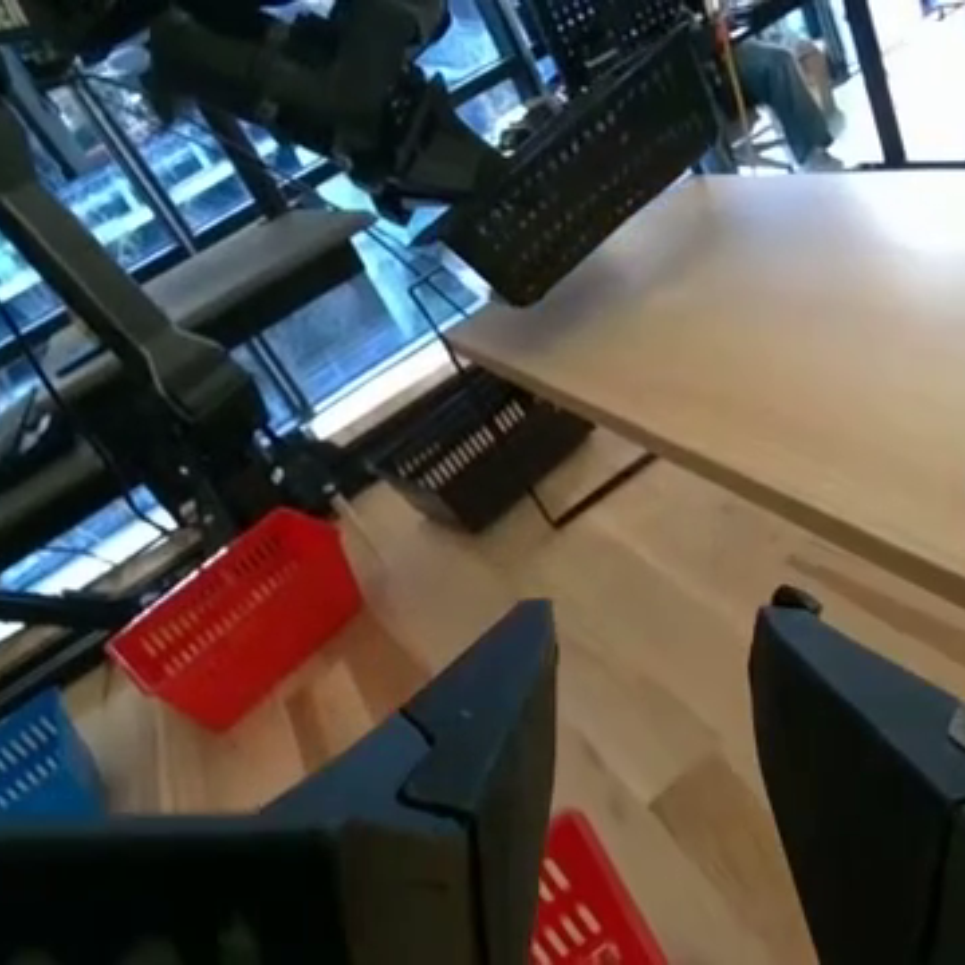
1. Along the hand's own axes, what displacement gets it to the basket near (588, 148)?
[A] 0.5 cm to the left, 6.1 cm down, 40.7 cm forward
[B] 0.5 cm to the left, 6.1 cm up, 40.7 cm forward
B
